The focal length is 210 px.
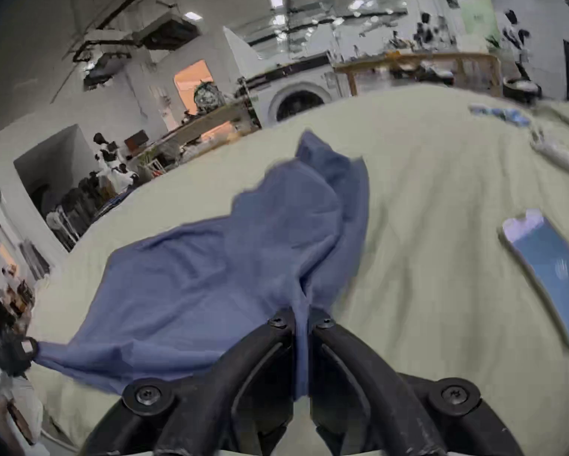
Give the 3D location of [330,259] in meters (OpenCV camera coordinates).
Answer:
(0.039, 0.028, 0.179)

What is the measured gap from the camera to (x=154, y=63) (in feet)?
14.000

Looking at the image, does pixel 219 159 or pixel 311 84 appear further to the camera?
pixel 311 84

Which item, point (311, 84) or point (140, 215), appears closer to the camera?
point (140, 215)

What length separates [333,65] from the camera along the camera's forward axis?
109.8 centimetres

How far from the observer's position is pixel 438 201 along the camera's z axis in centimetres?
20.5

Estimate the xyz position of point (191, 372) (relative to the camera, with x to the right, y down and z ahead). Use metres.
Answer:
(-0.070, 0.107, 0.126)

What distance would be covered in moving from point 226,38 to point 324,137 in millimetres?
6424

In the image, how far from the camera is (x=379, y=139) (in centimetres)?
37.9

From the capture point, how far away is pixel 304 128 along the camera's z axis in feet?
2.079

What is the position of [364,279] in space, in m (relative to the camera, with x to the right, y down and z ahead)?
(0.073, 0.047, 0.181)

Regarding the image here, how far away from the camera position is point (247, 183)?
441 millimetres

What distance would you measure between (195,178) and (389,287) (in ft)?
2.139

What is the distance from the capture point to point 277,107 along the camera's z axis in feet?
4.197

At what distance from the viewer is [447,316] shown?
0.122 meters

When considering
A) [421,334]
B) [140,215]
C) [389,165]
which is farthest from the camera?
[140,215]

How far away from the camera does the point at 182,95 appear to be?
5093 millimetres

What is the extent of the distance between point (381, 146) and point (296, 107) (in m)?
1.156

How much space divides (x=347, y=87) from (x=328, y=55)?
277 millimetres

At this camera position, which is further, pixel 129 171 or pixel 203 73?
pixel 203 73

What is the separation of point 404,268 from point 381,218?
7.3cm

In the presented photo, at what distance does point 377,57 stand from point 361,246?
158.6 cm

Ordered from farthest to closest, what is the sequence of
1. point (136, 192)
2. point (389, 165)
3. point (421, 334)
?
point (136, 192) → point (389, 165) → point (421, 334)
